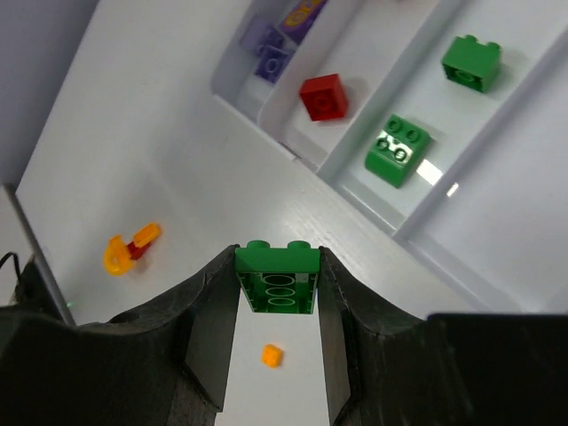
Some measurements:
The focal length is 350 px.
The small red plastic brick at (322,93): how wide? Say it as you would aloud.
thirty-six millimetres
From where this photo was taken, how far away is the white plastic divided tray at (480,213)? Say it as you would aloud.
two hundred fifty-two millimetres
